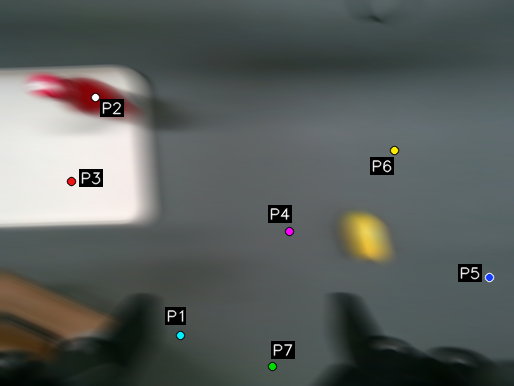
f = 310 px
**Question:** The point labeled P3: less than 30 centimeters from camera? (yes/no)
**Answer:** no

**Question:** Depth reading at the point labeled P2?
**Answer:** 40.0 centimeters

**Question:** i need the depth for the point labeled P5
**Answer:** 58.9 centimeters

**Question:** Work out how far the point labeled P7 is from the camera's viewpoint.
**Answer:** 61.0 centimeters

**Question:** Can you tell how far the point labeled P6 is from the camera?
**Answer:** 55.1 centimeters

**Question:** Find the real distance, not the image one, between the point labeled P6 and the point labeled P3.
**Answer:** 57.9 centimeters

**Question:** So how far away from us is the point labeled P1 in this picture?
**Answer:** 59.8 centimeters

